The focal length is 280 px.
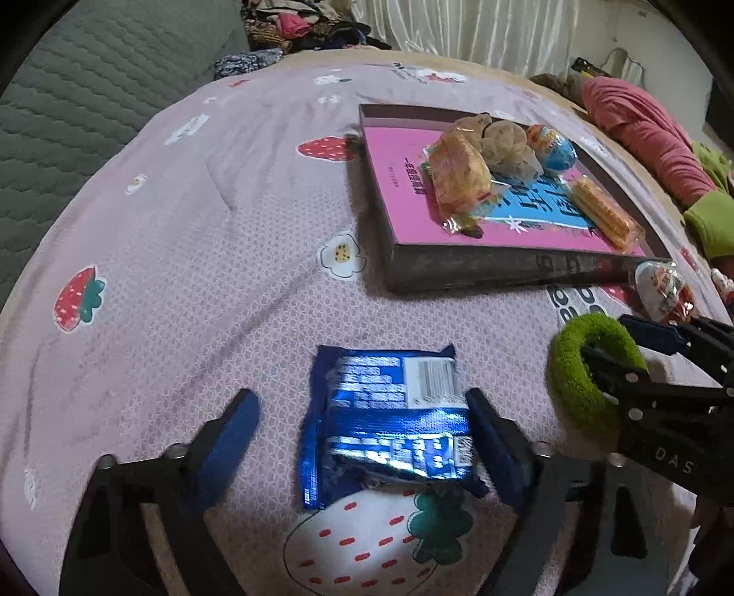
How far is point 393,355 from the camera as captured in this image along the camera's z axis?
0.110m

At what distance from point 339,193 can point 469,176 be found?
3.75 inches

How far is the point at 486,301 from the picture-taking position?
0.514ft

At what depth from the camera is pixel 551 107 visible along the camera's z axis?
0.457 metres

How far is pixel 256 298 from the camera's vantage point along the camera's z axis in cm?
14.3

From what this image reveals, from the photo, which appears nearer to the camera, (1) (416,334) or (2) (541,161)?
(1) (416,334)

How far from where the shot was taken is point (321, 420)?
100 millimetres

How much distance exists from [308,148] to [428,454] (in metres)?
0.269

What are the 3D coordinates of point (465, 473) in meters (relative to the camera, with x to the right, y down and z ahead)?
(0.036, 0.056, 0.083)

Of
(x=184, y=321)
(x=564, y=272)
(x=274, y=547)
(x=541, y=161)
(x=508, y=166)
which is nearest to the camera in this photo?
(x=274, y=547)

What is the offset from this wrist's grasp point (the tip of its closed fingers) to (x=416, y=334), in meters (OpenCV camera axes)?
(0.028, -0.024, 0.011)

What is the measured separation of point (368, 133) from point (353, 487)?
30.6 cm

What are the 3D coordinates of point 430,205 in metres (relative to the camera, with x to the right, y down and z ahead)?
(0.050, -0.081, 0.195)

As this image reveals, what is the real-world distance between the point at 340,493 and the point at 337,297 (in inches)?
3.77

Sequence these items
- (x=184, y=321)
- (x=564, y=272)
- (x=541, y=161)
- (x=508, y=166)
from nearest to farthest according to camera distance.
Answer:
(x=184, y=321), (x=564, y=272), (x=508, y=166), (x=541, y=161)

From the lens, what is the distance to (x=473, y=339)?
141 millimetres

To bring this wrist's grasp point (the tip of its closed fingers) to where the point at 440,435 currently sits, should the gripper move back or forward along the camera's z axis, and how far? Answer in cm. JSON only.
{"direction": "back", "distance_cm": 4.0}

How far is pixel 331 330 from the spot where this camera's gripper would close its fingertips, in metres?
0.031

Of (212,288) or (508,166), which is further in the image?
(508,166)

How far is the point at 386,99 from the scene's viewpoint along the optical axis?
313mm

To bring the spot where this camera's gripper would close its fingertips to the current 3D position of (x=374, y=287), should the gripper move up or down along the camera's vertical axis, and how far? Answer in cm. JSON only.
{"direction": "up", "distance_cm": 5.0}

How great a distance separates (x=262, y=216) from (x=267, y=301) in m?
0.074

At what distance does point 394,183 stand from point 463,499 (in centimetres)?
21.5

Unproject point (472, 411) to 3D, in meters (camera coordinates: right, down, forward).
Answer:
(0.041, 0.036, 0.096)

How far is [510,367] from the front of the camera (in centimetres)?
13.1

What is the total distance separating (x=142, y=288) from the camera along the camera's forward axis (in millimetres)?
143

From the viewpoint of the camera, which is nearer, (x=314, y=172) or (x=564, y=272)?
(x=564, y=272)
